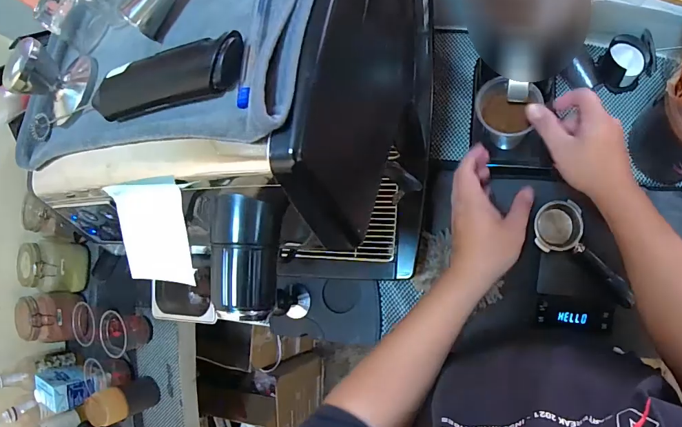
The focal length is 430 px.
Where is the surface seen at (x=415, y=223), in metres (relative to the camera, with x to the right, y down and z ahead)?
(0.099, 0.013, 0.558)

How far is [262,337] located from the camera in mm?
1187

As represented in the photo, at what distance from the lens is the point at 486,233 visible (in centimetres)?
47.1

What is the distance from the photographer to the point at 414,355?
0.432 m

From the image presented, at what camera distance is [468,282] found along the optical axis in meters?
0.469

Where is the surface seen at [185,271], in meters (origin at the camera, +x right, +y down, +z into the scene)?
(-0.105, 0.033, 0.267)

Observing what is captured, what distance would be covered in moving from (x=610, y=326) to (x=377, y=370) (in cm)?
38.4

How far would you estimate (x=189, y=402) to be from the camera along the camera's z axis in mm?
825

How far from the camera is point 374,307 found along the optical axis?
687 mm

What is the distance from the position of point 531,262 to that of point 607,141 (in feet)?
0.855

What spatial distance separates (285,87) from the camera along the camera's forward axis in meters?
0.213

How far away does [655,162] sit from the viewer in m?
0.548

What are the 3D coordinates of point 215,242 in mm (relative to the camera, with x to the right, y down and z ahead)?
(-80, 15, 259)

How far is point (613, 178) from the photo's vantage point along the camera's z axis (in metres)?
0.390
